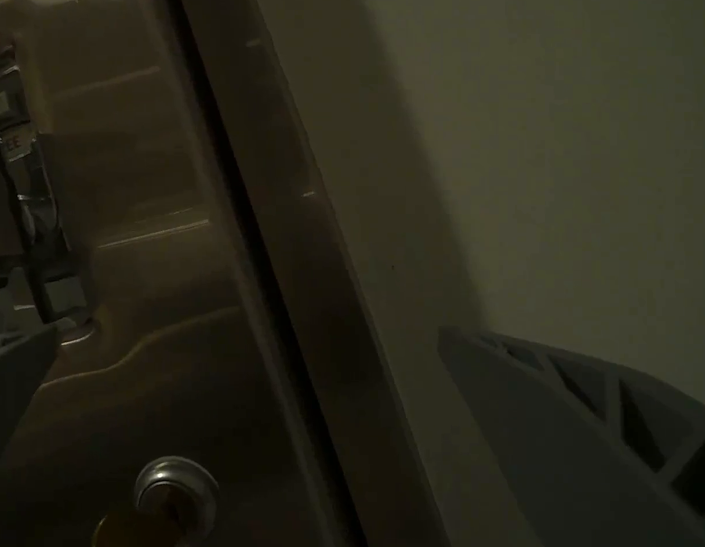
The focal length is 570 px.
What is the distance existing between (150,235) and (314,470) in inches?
2.71

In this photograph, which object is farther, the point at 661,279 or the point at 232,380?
the point at 661,279

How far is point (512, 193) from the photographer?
18.1 cm

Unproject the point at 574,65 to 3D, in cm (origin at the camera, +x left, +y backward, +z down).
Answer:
(-7.2, -17.7, -6.4)

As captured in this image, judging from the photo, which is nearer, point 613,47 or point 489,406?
point 489,406

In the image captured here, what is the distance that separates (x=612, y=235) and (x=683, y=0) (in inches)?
3.15

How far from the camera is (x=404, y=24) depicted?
7.03 inches

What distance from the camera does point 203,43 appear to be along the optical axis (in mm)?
178

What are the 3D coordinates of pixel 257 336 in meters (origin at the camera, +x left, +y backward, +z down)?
(0.022, -0.134, 0.016)

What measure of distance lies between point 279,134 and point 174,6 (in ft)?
0.200

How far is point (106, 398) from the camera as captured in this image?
0.451ft

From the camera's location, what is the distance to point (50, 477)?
14.0cm

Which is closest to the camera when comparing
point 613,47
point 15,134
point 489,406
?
point 489,406

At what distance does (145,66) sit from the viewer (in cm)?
13.0

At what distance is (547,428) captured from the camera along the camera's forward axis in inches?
3.33

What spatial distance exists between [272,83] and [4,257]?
0.100 metres

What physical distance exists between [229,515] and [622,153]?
0.503ft

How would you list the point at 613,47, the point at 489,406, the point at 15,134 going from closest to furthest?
the point at 489,406 → the point at 15,134 → the point at 613,47

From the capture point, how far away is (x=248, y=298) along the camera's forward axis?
0.135m

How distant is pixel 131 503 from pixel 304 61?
142mm

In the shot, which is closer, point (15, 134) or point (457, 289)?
point (15, 134)

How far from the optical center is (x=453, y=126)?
181mm

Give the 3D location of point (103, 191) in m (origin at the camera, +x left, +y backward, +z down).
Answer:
(0.062, -0.133, -0.019)
